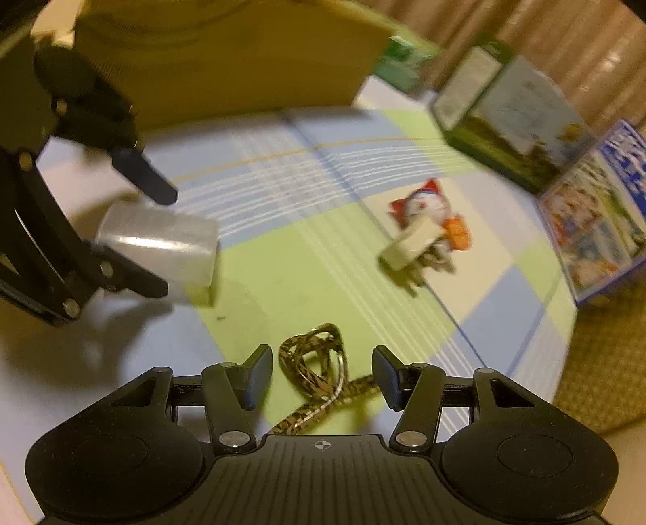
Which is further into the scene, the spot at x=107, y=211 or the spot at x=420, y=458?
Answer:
spot at x=107, y=211
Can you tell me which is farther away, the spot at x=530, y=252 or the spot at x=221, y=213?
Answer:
spot at x=530, y=252
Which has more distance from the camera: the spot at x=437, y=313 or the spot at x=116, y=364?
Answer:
spot at x=437, y=313
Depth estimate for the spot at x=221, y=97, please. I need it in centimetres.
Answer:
24.7
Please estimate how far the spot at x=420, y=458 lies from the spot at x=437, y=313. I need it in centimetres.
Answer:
19.8
